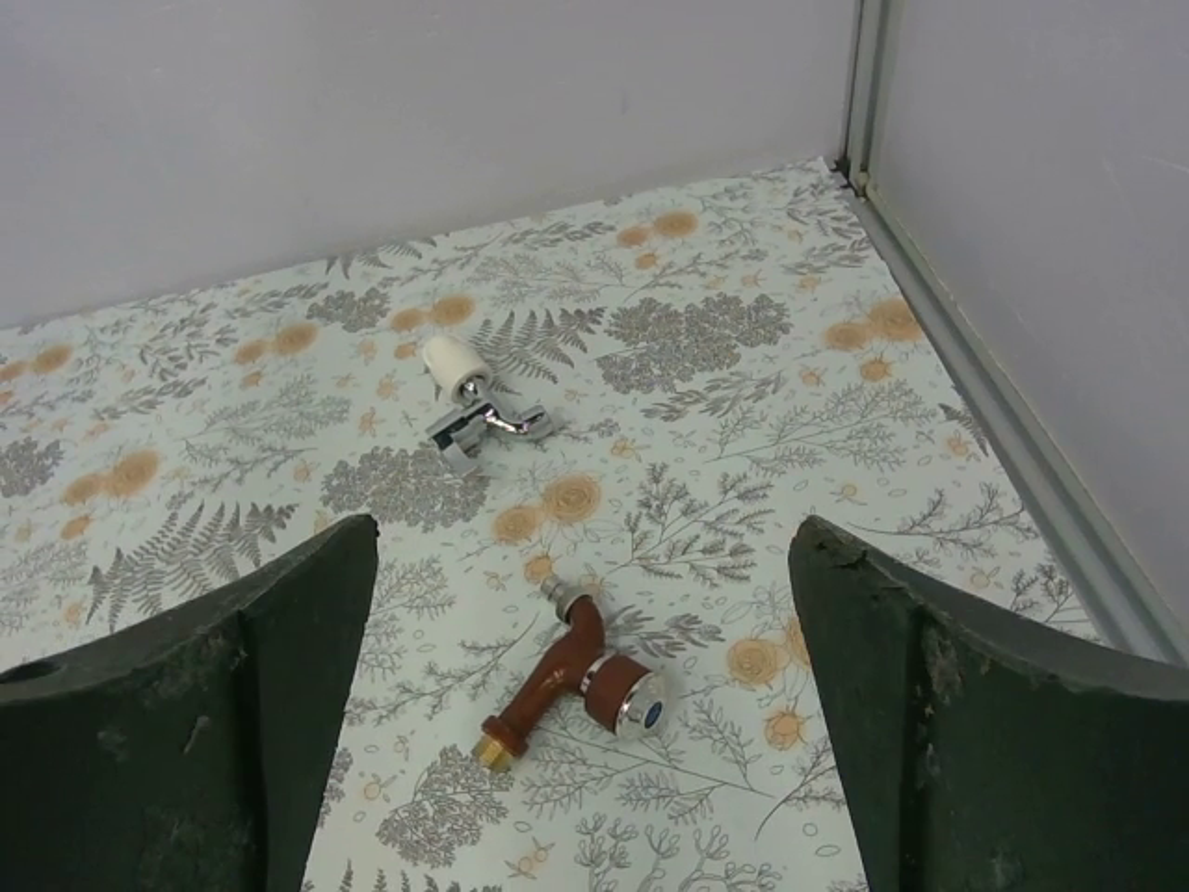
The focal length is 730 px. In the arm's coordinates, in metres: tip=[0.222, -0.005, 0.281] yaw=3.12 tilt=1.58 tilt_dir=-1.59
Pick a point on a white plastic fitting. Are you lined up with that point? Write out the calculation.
White plastic fitting: pixel (452, 361)
Going straight down, the gripper lands at: (682, 830)
Gap right in the image ≈ -0.139 m
Gap up in the image ≈ 0.309 m
Image right, in the arm's axes = (cos(yaw), sin(yaw)) = (cos(3.12), sin(3.12)) = (-1.000, 0.022)
Image up, in the arm's axes = (-sin(yaw), cos(yaw)) = (-0.022, -1.000)
Move = gap right * image right + gap up * image up = -0.139 * (-1.000, 0.022) + 0.309 * (-0.022, -1.000) = (0.132, -0.312) m
Goal = tip + move = (0.222, -0.005) + (0.132, -0.312) = (0.354, -0.317) m
Length of the move = sqrt(0.132^2 + (-0.312)^2) = 0.339 m
Lined up (within 0.02 m)? 0.339 >= 0.02, so no
